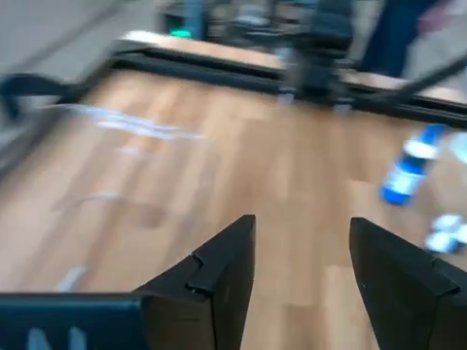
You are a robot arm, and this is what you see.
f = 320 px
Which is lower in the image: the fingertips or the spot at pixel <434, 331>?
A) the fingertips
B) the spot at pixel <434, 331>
B
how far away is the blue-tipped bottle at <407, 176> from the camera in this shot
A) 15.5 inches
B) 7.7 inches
A
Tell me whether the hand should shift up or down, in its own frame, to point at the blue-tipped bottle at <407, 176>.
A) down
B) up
A
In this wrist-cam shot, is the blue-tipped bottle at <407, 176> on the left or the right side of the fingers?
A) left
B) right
B
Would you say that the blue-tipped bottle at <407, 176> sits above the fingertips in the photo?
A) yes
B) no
A
